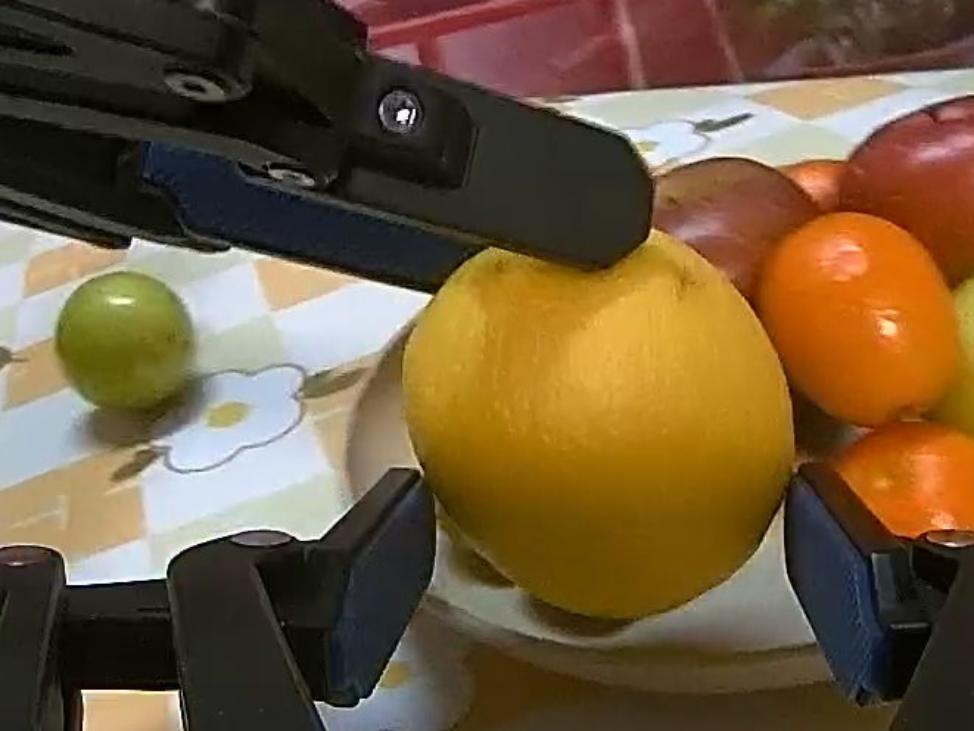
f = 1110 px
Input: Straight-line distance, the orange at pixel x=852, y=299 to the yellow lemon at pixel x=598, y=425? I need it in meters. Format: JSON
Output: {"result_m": 0.078}
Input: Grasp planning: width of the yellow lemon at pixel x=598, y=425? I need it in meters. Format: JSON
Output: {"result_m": 0.047}
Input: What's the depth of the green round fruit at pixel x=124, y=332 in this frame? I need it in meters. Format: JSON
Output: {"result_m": 0.311}
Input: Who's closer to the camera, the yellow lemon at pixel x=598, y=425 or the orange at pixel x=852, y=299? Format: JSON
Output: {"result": "yellow lemon"}
